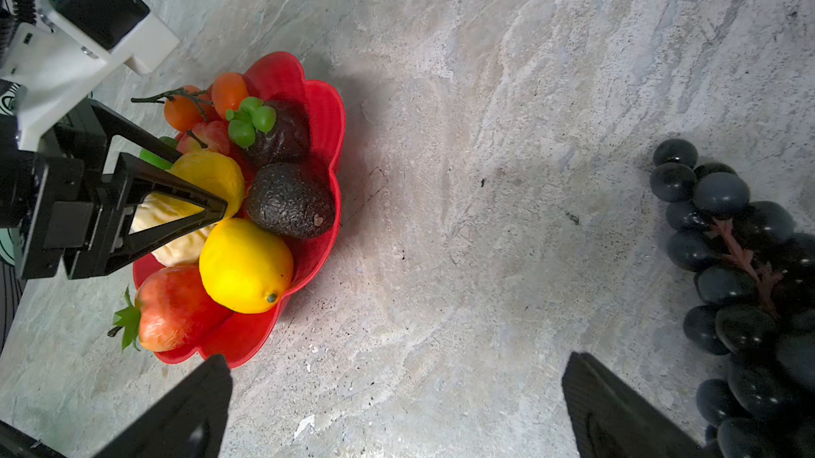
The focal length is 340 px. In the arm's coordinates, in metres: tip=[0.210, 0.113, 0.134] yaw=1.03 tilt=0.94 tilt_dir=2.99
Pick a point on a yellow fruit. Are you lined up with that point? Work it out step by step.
Yellow fruit: pixel (247, 258)
Going straight down, the gripper lands at: (493, 344)
Error right in the image ≈ -0.154 m
Error up in the image ≈ 0.052 m
Image right, in the arm's axes = (cos(yaw), sin(yaw)) = (cos(1.03), sin(1.03)) = (0.515, 0.857)
Image up, in the arm's axes = (-sin(yaw), cos(yaw)) = (-0.857, 0.515)
Move = error right · image right + error up · image up = -0.154 · (0.515, 0.857) + 0.052 · (-0.857, 0.515) = (-0.124, -0.105) m
Goal = tip + move = (0.210, 0.113) + (-0.124, -0.105) = (0.086, 0.008) m
Distance to move = √((-0.124)² + (-0.105)²) = 0.162 m
Lined up (within 0.02 m)? 0.162 ≥ 0.02, so no
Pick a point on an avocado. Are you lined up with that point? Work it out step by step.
Avocado: pixel (290, 205)
Going straight down, the gripper lands at: (493, 344)
Error right in the image ≈ -0.122 m
Error up in the image ≈ 0.085 m
Image right, in the arm's axes = (cos(yaw), sin(yaw)) = (cos(1.03), sin(1.03)) = (0.515, 0.857)
Image up, in the arm's axes = (-sin(yaw), cos(yaw)) = (-0.857, 0.515)
Move = error right · image right + error up · image up = -0.122 · (0.515, 0.857) + 0.085 · (-0.857, 0.515) = (-0.136, -0.061) m
Goal = tip + move = (0.210, 0.113) + (-0.136, -0.061) = (0.074, 0.052) m
Distance to move = √((-0.136)² + (-0.061)²) = 0.149 m
Lined up (within 0.02 m)? 0.149 ≥ 0.02, so no
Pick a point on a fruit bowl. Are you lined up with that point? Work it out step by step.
Fruit bowl: pixel (277, 80)
Going straight down, the gripper lands at: (493, 344)
Error right in the image ≈ -0.168 m
Error up in the image ≈ 0.210 m
Image right, in the arm's axes = (cos(yaw), sin(yaw)) = (cos(1.03), sin(1.03)) = (0.515, 0.857)
Image up, in the arm's axes = (-sin(yaw), cos(yaw)) = (-0.857, 0.515)
Move = error right · image right + error up · image up = -0.168 · (0.515, 0.857) + 0.210 · (-0.857, 0.515) = (-0.266, -0.036) m
Goal = tip + move = (0.210, 0.113) + (-0.266, -0.036) = (-0.056, 0.077) m
Distance to move = √((-0.266)² + (-0.036)²) = 0.268 m
Lined up (within 0.02 m)? 0.268 ≥ 0.02, so no
